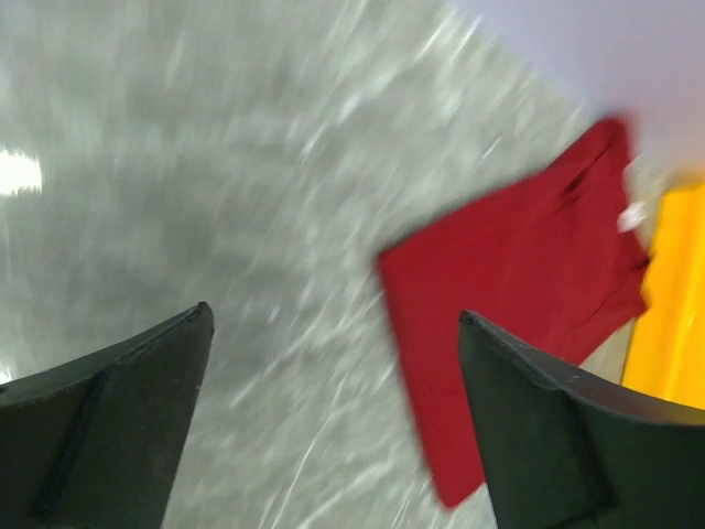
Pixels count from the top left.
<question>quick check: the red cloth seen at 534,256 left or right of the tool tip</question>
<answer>From what I can see, right.</answer>
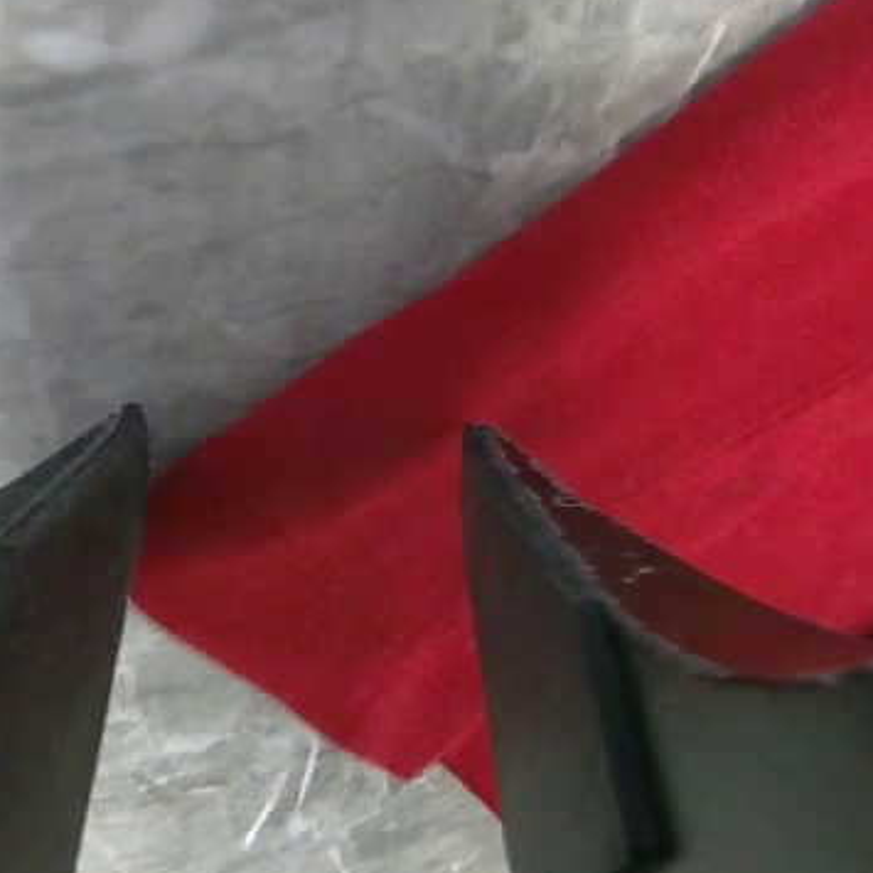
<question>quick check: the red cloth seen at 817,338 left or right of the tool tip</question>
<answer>From what I can see, right.</answer>
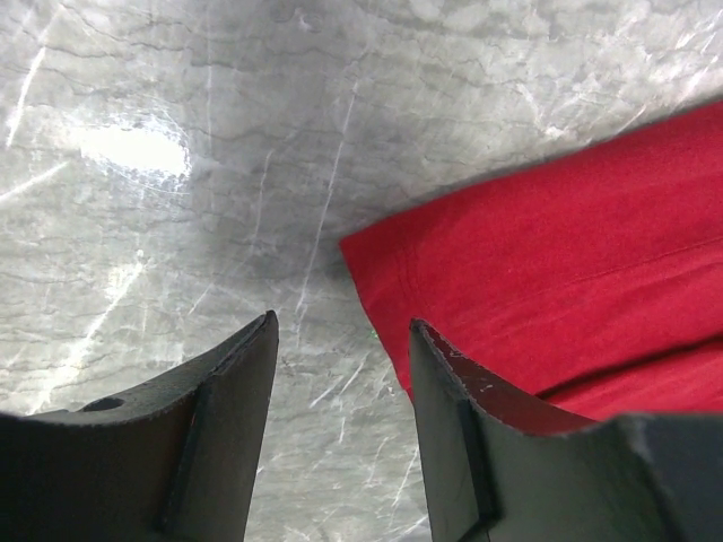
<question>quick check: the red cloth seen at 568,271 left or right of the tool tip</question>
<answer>From what I can see, right.</answer>
